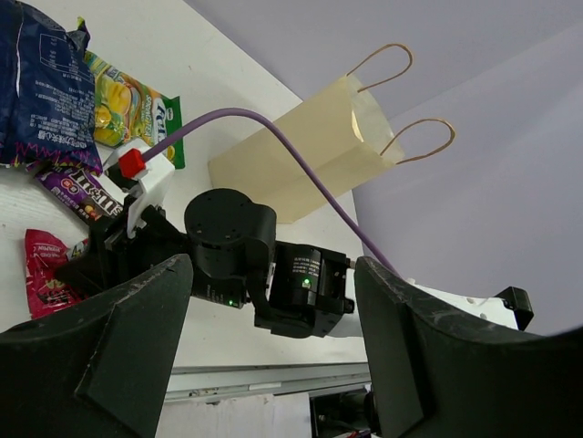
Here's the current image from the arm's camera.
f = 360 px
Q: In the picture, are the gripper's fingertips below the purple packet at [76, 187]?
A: Yes.
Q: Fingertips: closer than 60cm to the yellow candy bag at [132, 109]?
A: yes
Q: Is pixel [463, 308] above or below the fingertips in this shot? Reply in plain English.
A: In the shot, pixel [463, 308] is below the fingertips.
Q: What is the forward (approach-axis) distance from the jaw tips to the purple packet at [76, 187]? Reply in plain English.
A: The approach depth from the fingertips to the purple packet at [76, 187] is about 20.8cm.
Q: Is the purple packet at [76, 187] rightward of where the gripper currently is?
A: no
